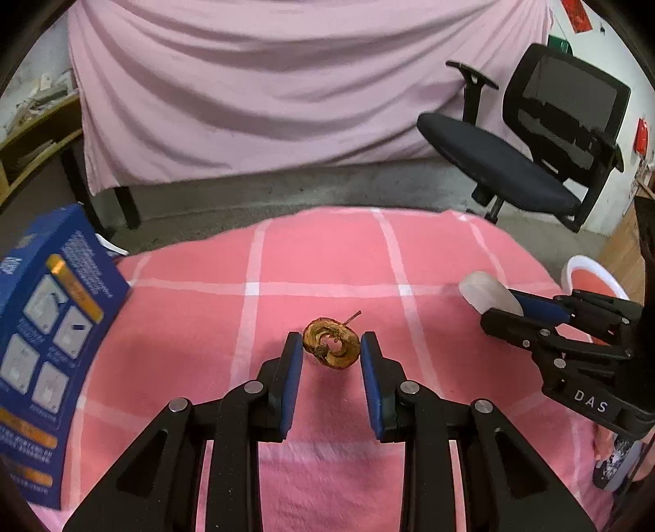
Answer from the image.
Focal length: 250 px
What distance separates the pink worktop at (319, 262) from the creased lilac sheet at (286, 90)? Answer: about 74.3 cm
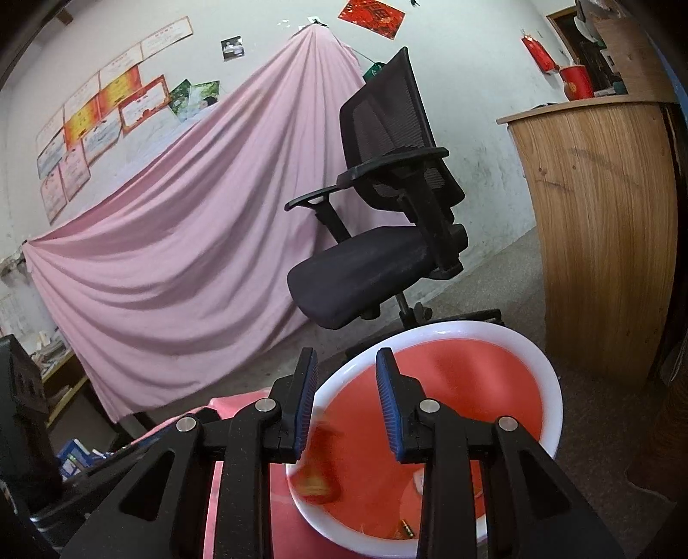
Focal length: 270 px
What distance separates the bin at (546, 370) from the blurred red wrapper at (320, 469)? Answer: about 23.8 cm
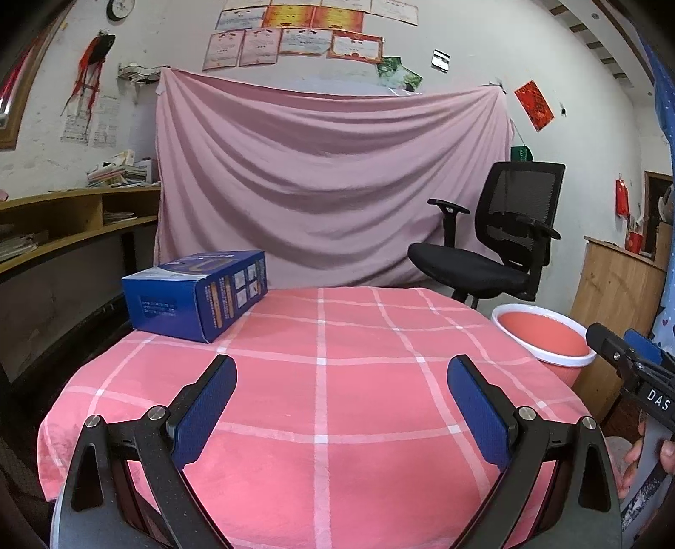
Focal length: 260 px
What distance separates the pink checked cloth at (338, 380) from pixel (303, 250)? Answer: about 97.4 cm
